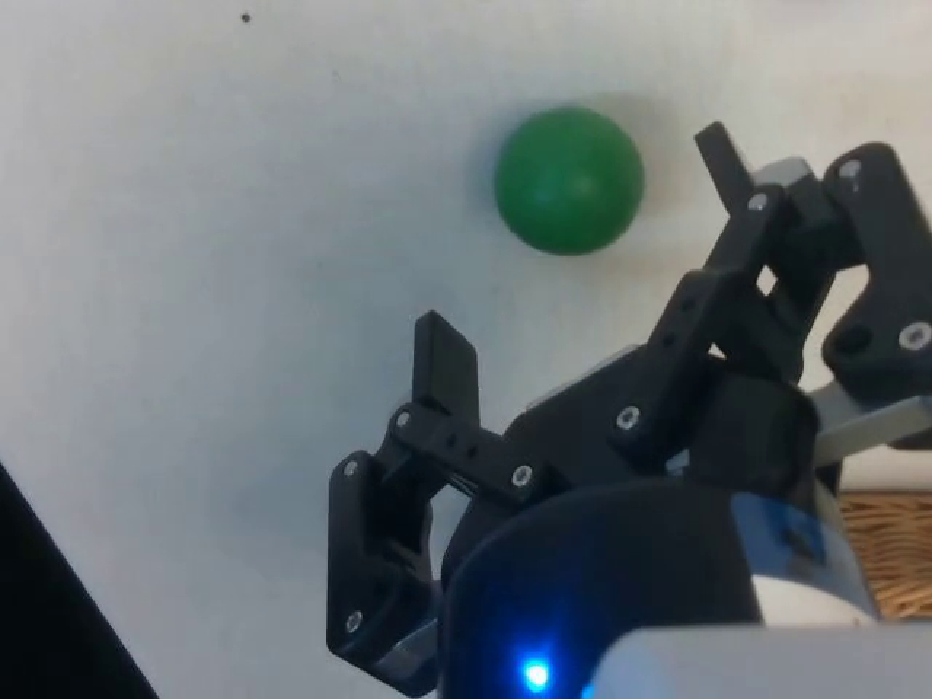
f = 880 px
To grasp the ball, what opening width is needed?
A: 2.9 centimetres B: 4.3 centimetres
B: 4.3 centimetres
